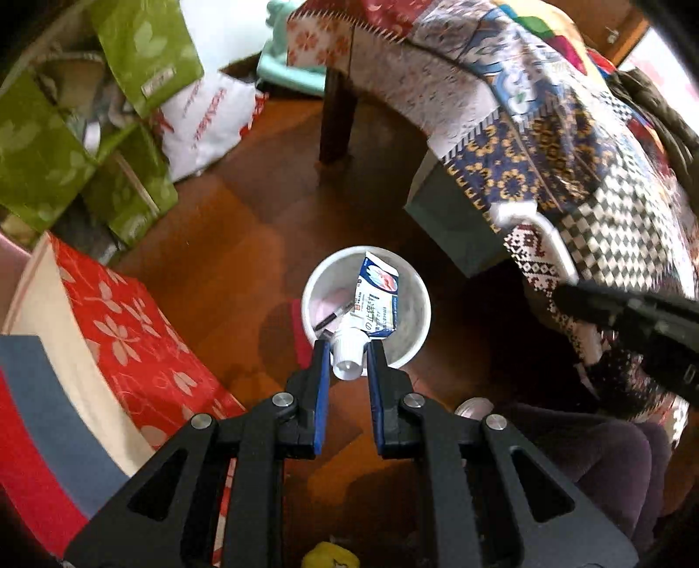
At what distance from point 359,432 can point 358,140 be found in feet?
2.42

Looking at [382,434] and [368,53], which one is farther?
[368,53]

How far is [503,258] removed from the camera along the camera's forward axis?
514mm

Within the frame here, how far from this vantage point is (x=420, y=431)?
6.6 cm

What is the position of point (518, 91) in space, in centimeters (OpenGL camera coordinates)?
(18.5, 20.8, -19.3)

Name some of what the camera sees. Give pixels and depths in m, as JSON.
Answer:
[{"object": "white bin", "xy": [411, 302], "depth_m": 0.415}]

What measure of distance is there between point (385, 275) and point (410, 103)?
0.27 m

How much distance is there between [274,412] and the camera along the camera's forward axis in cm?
7.2

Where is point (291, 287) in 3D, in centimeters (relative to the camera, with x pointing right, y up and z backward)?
(-12.3, -1.3, -55.9)

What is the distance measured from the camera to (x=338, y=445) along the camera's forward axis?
48.8 centimetres

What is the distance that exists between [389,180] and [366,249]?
0.36 meters

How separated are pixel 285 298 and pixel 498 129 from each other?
0.48 meters

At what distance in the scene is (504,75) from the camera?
18.3cm

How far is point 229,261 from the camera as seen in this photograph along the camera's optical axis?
554 millimetres

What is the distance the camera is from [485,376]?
22.08 inches

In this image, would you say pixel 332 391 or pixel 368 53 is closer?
pixel 368 53

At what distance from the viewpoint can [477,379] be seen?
55.7 cm

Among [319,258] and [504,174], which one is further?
[319,258]
